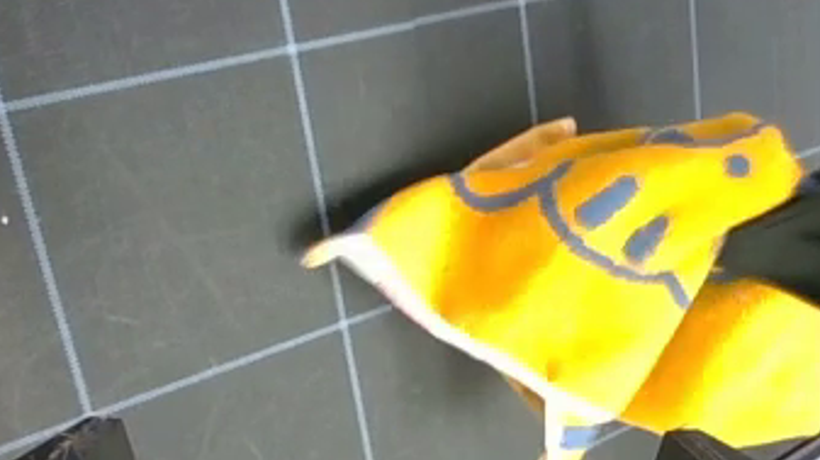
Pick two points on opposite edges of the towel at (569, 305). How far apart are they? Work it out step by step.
Actual span ≈ 13.3 cm
Edge pixels: (537, 126), (593, 440)
Span in pixels = √((593 − 537)² + (440 − 126)²) = 319 px
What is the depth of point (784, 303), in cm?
39.4
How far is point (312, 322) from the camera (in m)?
0.377
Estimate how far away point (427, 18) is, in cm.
37.6
